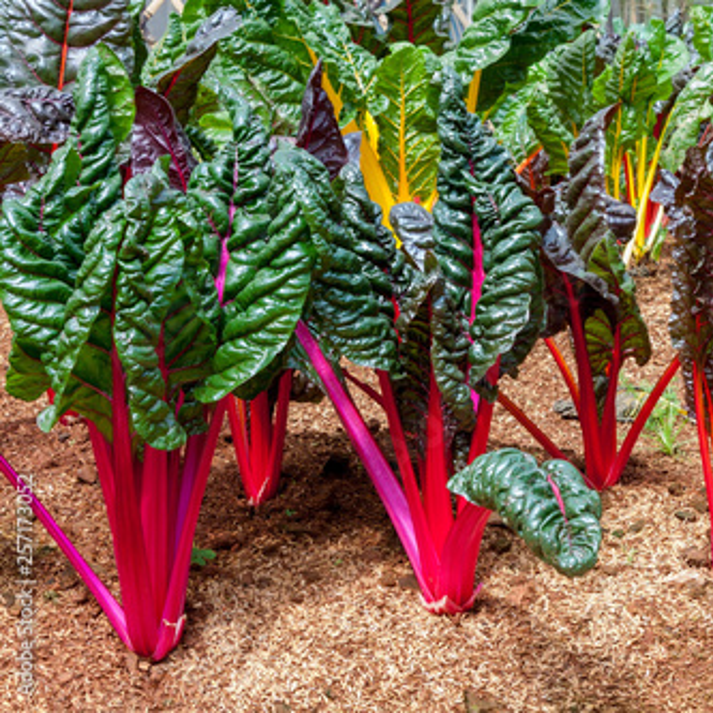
Prompt: Do you know how wide the green crinkled leaf @ (x=502, y=266) is? Tell me briefly.
Response: The real-world width of the green crinkled leaf @ (x=502, y=266) is close to 0.09 metres.

Prompt: how long is the green crinkled leaf @ (x=502, y=266)
Tell me briefly.
Response: The estimate for the length of the green crinkled leaf @ (x=502, y=266) is 0.31 metres.

Prompt: Next: overall length of the swiss chard plant @ (x=442, y=356). Tell me briefly.
Response: End to end, the swiss chard plant @ (x=442, y=356) spans about 0.48 metres.

